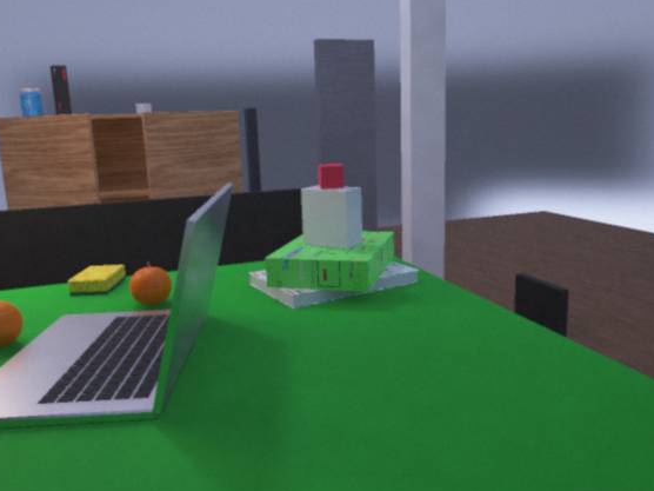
Operator: What is the range offset of the surface at (333, 166) behind the laptop at (106, 352)? No need to be exact. Say it as you would aloud.
Robot: Twenty-six centimetres
Operator: Is the surface at (222, 287) more remote from the camera than the surface at (144, 338)? (yes/no)
Robot: Yes
Operator: Which is nearer in depth, the box at (331, 264) or the surface at (171, 233)?
Robot: The box at (331, 264)
Operator: How far does the camera sit from the cube at (331, 176)? No need to be exact. Say it as you would aloud.
Robot: Ninety-seven centimetres
Operator: How far is the surface at (418, 74) beyond the surface at (298, 214) as seen from the camera? No need to be exact. Say it as you would aloud.
Robot: Forty-five centimetres
Operator: Estimate the distance between the camera and the surface at (148, 337). No need to be exact. Say it as you would aloud.
Robot: Seventy-six centimetres
Operator: How far off is the cube at (331, 176) from the surface at (144, 338)? No need to be exact. Say it as you would aloud.
Robot: Forty centimetres
